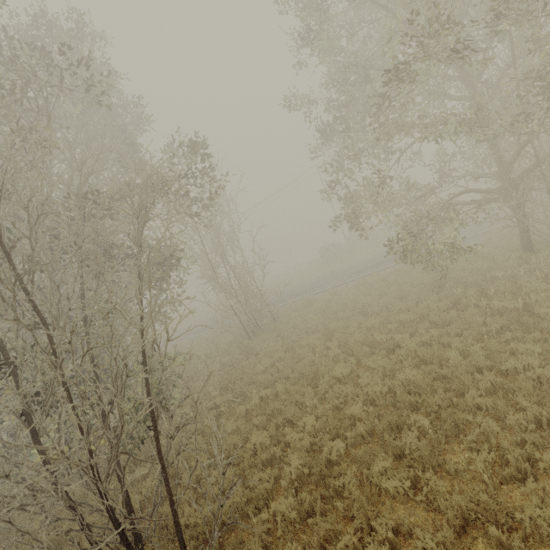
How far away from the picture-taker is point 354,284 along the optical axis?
765 inches

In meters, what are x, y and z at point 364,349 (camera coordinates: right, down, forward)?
(3.21, 2.66, 9.84)

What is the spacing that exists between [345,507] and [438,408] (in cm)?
305

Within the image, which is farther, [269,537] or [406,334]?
[406,334]

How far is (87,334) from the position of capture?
6.52m

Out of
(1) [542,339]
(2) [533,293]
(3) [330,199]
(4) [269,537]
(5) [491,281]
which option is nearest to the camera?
(4) [269,537]

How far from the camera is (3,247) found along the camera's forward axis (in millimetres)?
4531

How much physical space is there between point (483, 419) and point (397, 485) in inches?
79.3

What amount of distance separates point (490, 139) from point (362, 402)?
366 inches

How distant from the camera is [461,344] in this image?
795 centimetres

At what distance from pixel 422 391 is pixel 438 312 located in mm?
4873

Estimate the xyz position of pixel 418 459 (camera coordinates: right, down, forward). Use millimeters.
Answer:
(2522, 3249, 4848)

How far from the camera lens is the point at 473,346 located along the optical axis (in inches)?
295

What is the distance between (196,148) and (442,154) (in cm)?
1206

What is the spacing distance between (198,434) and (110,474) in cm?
598

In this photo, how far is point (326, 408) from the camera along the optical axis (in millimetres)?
7703

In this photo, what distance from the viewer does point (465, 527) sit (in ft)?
13.4

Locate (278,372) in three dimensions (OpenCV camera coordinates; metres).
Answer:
(0.13, 4.17, 11.75)

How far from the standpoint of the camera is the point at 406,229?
1262 cm

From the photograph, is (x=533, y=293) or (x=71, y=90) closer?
(x=71, y=90)

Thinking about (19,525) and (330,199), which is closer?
(19,525)

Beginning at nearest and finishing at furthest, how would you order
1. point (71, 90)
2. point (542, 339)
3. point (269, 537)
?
1. point (269, 537)
2. point (542, 339)
3. point (71, 90)

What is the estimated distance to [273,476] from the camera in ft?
20.6
